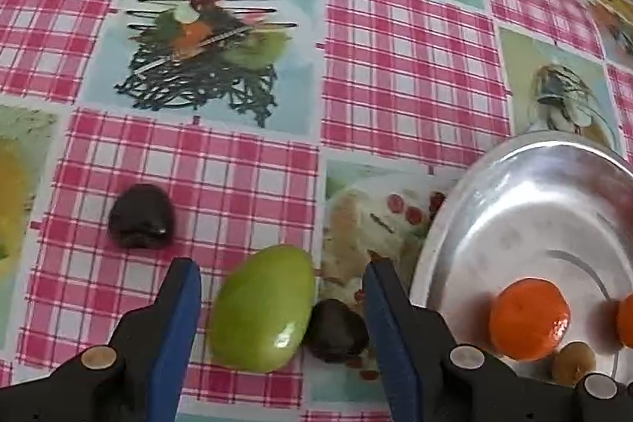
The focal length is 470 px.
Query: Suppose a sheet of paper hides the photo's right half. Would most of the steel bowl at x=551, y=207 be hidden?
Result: yes
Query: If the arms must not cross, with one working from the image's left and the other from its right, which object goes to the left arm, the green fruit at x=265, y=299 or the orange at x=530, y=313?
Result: the green fruit
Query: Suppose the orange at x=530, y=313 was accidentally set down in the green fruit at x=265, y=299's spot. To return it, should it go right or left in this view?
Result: right
